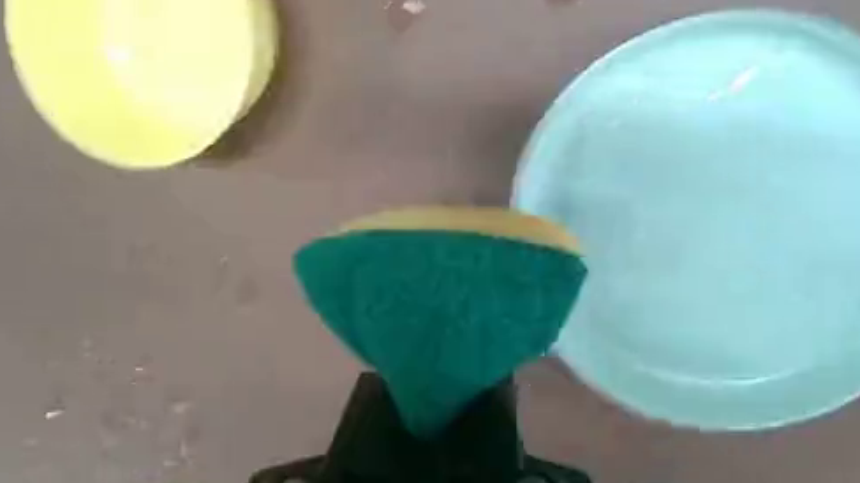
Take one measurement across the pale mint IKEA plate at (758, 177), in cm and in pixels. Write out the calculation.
Physical size ≈ 18.2 cm
Edge pixels: (693, 18), (808, 416)
Size in the image = √((808 − 693)² + (416 − 18)²) = 414 px
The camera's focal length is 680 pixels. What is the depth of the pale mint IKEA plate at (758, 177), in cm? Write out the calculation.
Depth = focal length × physical size ÷ size in the image = 680 × 18.2 ÷ 414 = 29.9 cm
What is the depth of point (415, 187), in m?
0.329
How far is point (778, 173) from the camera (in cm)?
29.3
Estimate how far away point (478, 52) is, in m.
0.309
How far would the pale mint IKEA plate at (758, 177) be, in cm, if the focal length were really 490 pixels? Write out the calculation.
Depth = focal length × physical size ÷ size in the image = 490 × 18.2 ÷ 414 = 21.5 cm
